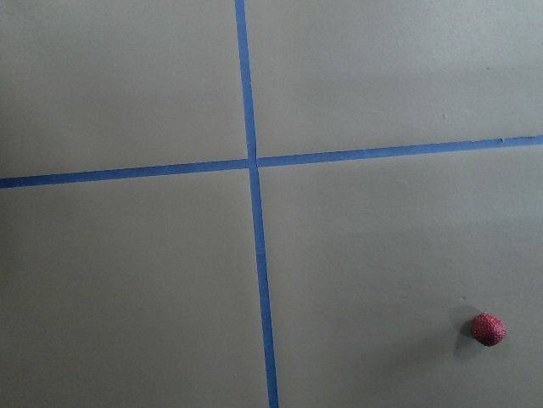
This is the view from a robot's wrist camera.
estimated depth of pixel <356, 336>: 40 cm
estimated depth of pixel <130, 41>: 41 cm
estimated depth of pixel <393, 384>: 40 cm
